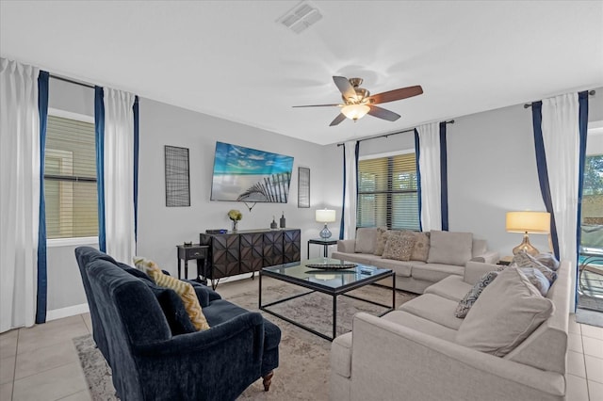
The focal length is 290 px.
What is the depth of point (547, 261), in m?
2.453
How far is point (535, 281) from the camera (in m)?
1.856
